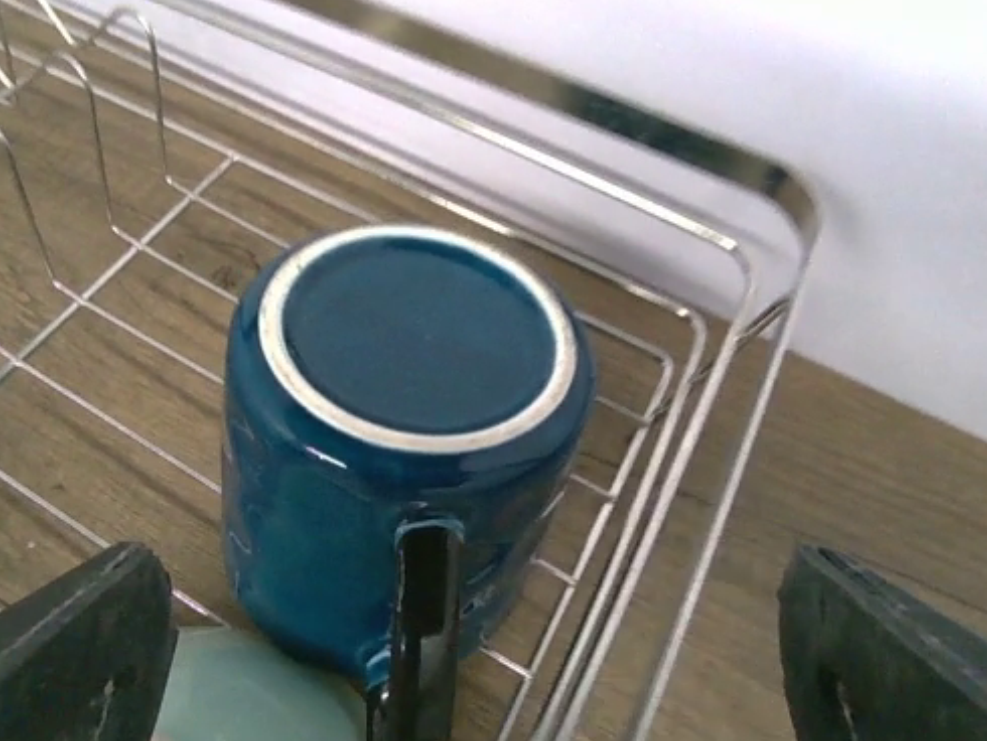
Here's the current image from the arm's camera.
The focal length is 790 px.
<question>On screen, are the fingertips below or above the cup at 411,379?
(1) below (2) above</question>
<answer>1</answer>
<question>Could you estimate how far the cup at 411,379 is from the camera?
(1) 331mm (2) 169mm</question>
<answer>2</answer>
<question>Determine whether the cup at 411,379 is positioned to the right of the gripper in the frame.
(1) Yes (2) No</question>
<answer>2</answer>
